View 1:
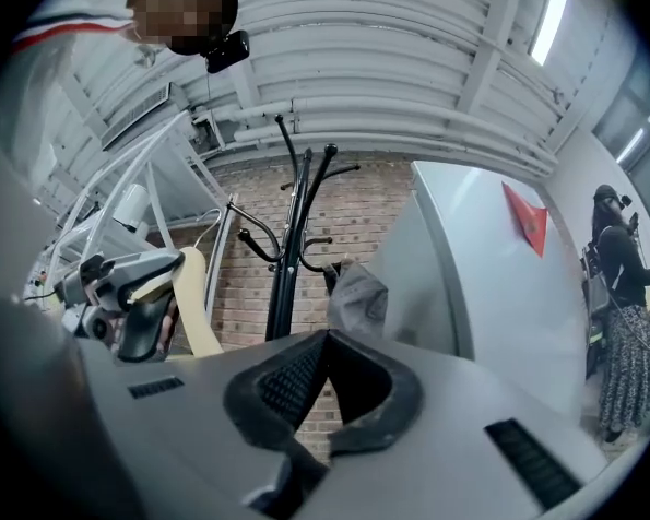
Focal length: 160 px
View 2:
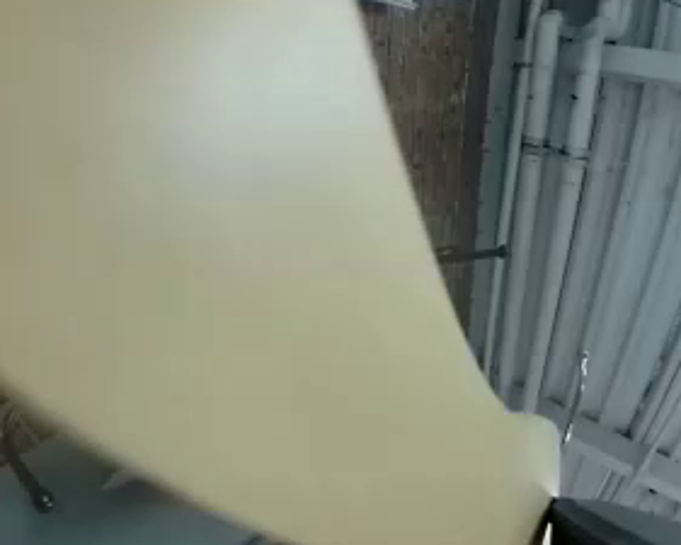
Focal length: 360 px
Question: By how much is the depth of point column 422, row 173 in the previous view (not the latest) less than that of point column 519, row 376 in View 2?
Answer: 55.8 inches

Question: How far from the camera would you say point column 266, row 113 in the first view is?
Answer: 33.8 inches

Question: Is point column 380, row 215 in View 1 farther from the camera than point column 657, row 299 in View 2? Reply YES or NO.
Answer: NO

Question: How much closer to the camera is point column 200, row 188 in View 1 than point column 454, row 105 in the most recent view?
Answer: 21.3 inches

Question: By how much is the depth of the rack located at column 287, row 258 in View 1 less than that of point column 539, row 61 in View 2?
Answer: 28.9 inches

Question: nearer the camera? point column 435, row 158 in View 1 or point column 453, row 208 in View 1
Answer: point column 453, row 208 in View 1

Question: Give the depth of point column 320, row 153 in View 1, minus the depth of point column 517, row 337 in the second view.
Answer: -13.3 inches

